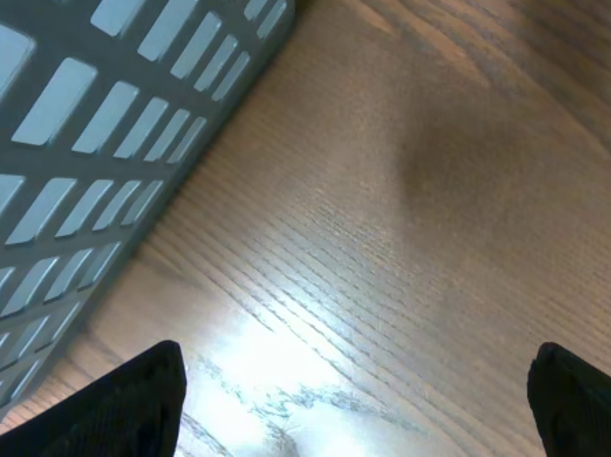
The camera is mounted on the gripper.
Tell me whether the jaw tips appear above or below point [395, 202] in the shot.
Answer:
below
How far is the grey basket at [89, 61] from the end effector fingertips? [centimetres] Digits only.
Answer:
10.5
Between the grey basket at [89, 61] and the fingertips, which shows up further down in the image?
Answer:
the fingertips
